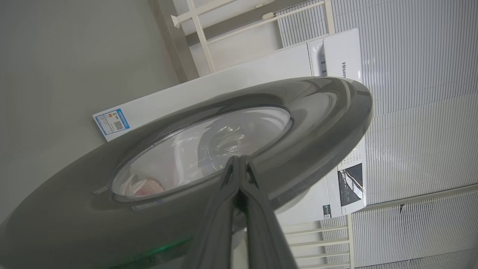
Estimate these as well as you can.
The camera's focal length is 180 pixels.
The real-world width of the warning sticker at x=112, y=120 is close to 6.5 cm.
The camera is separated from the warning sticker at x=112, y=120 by 57.0 cm.
